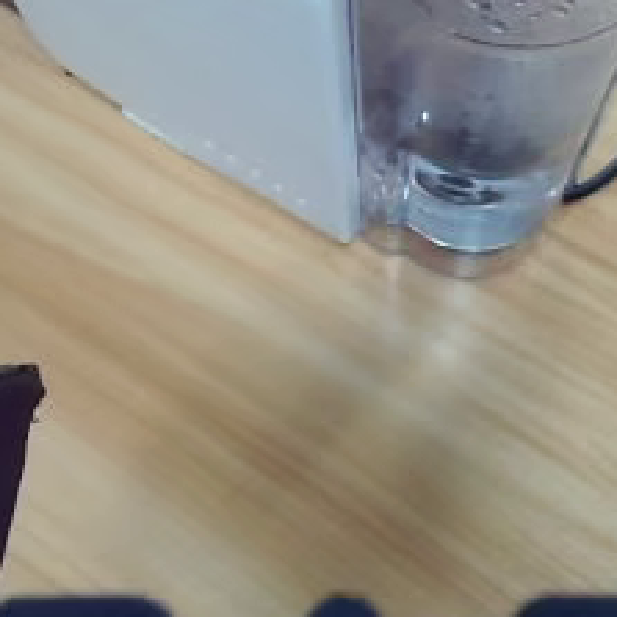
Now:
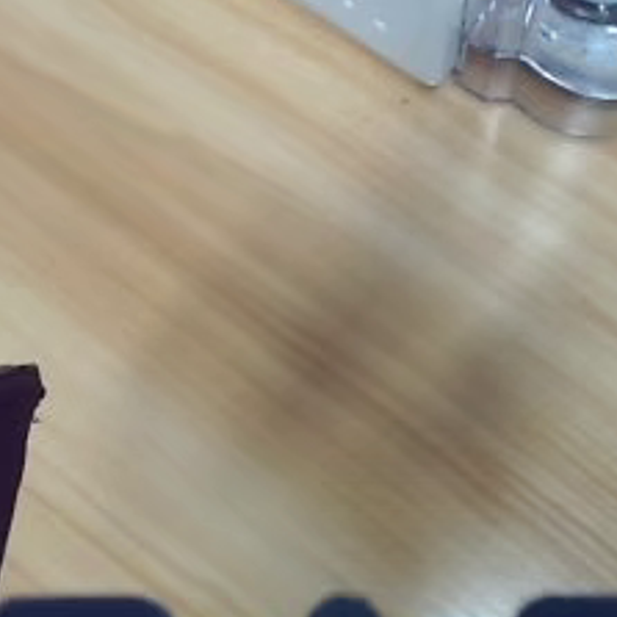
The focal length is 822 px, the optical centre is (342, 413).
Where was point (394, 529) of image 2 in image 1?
[328, 585]
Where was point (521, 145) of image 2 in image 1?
[416, 285]
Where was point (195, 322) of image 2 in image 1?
[165, 427]
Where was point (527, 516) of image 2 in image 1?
[432, 568]
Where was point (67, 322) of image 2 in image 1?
[67, 433]
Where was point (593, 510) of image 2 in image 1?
[484, 561]
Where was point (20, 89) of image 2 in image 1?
[26, 254]
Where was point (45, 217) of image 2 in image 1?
[46, 350]
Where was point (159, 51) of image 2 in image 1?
[135, 222]
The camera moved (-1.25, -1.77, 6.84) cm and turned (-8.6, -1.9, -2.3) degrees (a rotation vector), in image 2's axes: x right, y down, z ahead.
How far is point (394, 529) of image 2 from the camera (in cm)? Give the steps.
In image 1: (328, 585)
Lens distortion: small
With the camera's turn undone = (328, 585) rotated by (8.6, 1.9, 2.3) degrees = (351, 459)
Shift in y = 459 - 529 = -70 px
Pixels from centre = 459 - 413 = 46 px
Depth = (focal length * move down - pixels from centre * move ahead) / shift = (822 * (-1.77) - 46 * 6.84) / (-70) = (-1454.94 - 314.64) / (-70) = -1769.58 / (-70) = 25.3 cm
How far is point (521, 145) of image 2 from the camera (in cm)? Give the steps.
In image 1: (416, 285)
Lens distortion: small
With the camera's turn undone = (416, 285) rotated by (8.6, 1.9, 2.3) degrees = (455, 158)
Shift in x = 455 - 521 = -66 px
Pixels from centre = 455 - 342 = 113 px
Depth = (focal length * move right - pixels from centre * move ahead) / shift = (822 * (-1.25) - 113 * 6.84) / (-66) = (-1027.5 - 772.92) / (-66) = -1800.42 / (-66) = 27.3 cm
